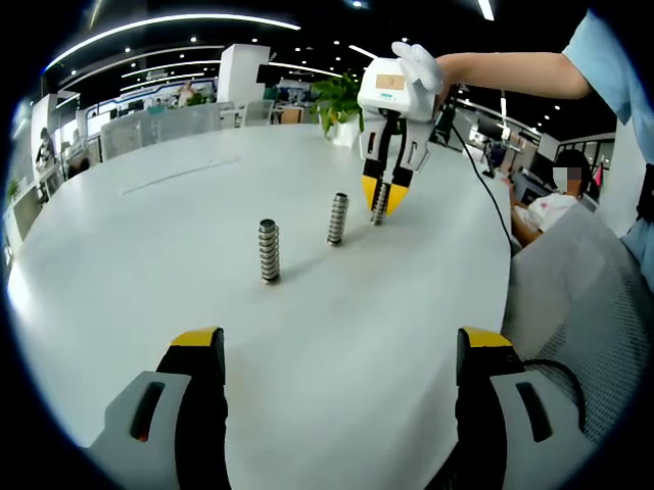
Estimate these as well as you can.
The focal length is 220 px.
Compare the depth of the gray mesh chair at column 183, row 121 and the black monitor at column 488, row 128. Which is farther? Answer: black monitor
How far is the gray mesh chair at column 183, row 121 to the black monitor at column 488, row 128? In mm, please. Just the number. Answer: 5306
